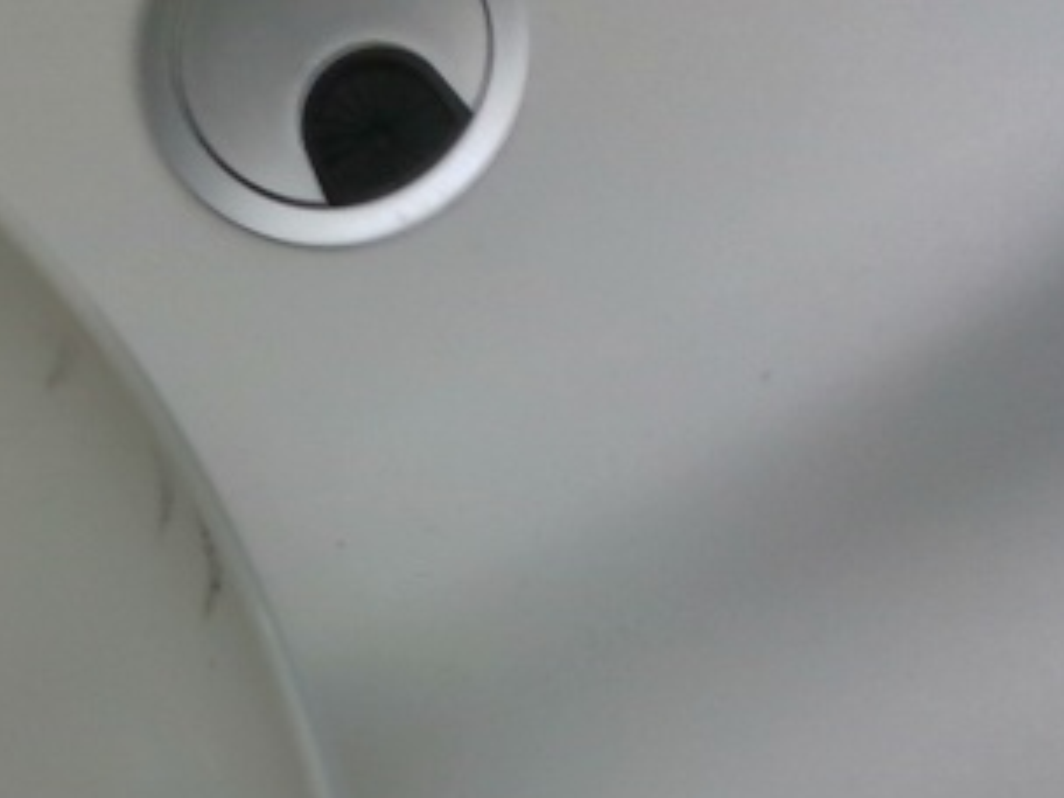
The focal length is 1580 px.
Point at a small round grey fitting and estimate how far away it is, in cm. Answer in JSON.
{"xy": [327, 99], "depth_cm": 23.4}
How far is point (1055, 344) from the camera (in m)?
0.223
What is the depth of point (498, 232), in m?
0.231
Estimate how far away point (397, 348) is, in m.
0.230
